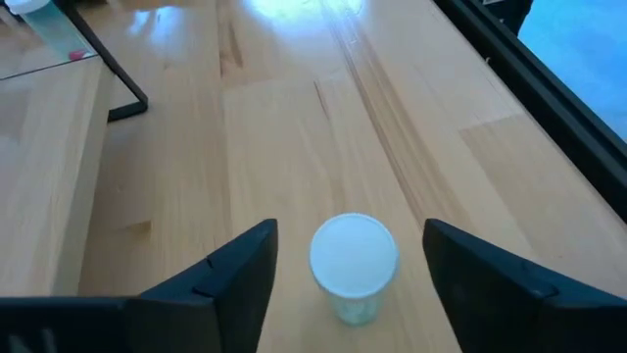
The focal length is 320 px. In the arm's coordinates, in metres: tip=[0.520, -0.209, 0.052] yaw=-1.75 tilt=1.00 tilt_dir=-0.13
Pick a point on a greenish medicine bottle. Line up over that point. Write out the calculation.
Greenish medicine bottle: pixel (354, 265)
Spot straight below the gripper: (345, 234)
Error right in the image ~ 0.002 m
Error up in the image ~ -0.014 m
Image right, in the arm's axes = (cos(yaw), sin(yaw)) = (cos(-1.75), sin(-1.75)) = (-0.178, -0.984)
Image up, in the arm's axes = (-sin(yaw), cos(yaw)) = (0.984, -0.178)
Move = error right * image right + error up * image up = 0.002 * (-0.178, -0.984) + (-0.014) * (0.984, -0.178) = (-0.014, 0.001) m
Target = tip + move = (0.520, -0.209) + (-0.014, 0.001) = (0.506, -0.208) m
Length of the move = sqrt((-0.014)**2 + 0.001**2) = 0.014 m
Lined up before the move (within 0.02 m)? 0.014 < 0.02, so yes
